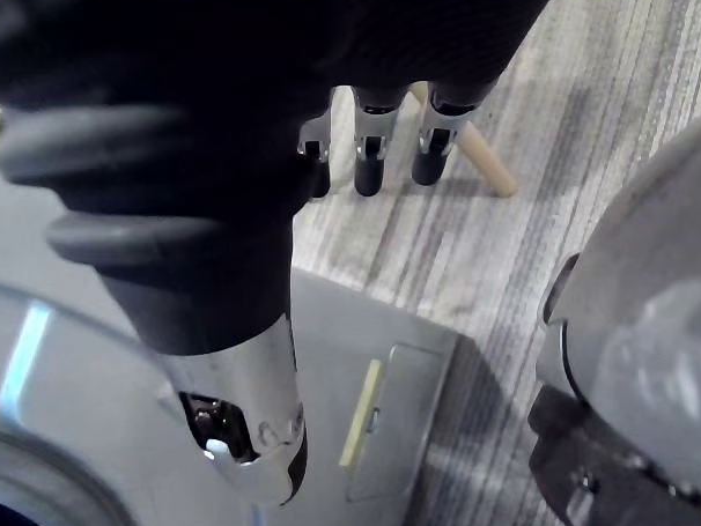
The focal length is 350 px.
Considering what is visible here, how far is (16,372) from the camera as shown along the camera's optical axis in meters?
0.150

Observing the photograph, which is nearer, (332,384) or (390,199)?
(332,384)

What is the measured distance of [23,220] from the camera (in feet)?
0.473

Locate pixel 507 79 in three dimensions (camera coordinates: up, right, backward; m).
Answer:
(0.245, 0.207, -0.488)

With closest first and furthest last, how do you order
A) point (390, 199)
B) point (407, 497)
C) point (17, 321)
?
point (17, 321) < point (407, 497) < point (390, 199)

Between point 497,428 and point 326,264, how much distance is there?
37.2cm

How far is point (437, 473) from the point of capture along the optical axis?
38.2 centimetres

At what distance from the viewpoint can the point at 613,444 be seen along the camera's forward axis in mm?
117

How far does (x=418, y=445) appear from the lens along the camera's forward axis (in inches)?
14.39

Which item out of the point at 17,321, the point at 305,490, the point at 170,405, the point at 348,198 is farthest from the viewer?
the point at 348,198

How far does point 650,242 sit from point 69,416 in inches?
10.08

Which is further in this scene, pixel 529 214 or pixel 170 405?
pixel 529 214

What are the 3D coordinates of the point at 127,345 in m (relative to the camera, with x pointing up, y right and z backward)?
(-0.043, -0.116, -0.176)

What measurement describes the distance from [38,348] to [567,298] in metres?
0.235

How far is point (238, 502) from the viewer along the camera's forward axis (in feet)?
0.765

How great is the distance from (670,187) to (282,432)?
0.470ft

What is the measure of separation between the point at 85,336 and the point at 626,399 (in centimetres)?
22.3

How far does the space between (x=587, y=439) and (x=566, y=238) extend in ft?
0.978

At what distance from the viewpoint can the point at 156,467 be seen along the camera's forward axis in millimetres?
195

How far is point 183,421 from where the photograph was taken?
0.201m

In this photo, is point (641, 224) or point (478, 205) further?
point (478, 205)

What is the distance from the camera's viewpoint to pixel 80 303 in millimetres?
160

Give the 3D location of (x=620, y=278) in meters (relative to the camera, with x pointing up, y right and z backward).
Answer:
(-0.005, 0.093, -0.125)
